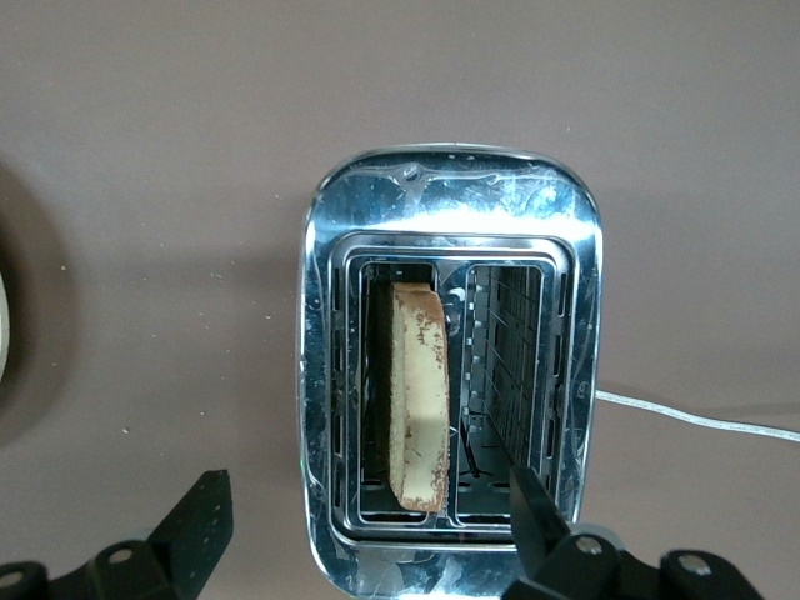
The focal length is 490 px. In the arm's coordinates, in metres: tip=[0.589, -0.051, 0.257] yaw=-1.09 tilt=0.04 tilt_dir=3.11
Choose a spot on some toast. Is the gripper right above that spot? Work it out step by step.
Toast: pixel (418, 394)
Going straight down, the gripper lands at: (384, 385)
Offset right in the picture ≈ 0.016 m
Offset up in the picture ≈ 0.016 m
Picture right, in the arm's axes = (cos(yaw), sin(yaw)) = (cos(-1.09), sin(-1.09)) = (0.462, -0.887)
Picture up, in the arm's axes = (-sin(yaw), cos(yaw)) = (0.887, 0.462)
Move = offset right × picture right + offset up × picture up = 0.016 × (0.462, -0.887) + 0.016 × (0.887, 0.462) = (0.022, -0.007) m
Goal = tip + move = (0.589, -0.051) + (0.022, -0.007) = (0.611, -0.058) m
Length of the move = √(0.022² + (-0.007)²) = 0.023 m
Lined up (within 0.02 m)? 0.023 ≥ 0.02, so no
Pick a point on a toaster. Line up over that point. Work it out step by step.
Toaster: pixel (570, 250)
Going straight down, the gripper lands at: (384, 385)
Offset right in the picture ≈ 0.092 m
Offset up in the picture ≈ 0.071 m
Picture right, in the arm's axes = (cos(yaw), sin(yaw)) = (cos(-1.09), sin(-1.09)) = (0.462, -0.887)
Picture up, in the arm's axes = (-sin(yaw), cos(yaw)) = (0.887, 0.462)
Move = offset right × picture right + offset up × picture up = 0.092 × (0.462, -0.887) + 0.071 × (0.887, 0.462) = (0.105, -0.049) m
Goal = tip + move = (0.589, -0.051) + (0.105, -0.049) = (0.694, -0.100) m
Length of the move = √(0.105² + (-0.049)²) = 0.116 m
Lined up to begin with (within 0.02 m)? 0.116 ≥ 0.02, so no
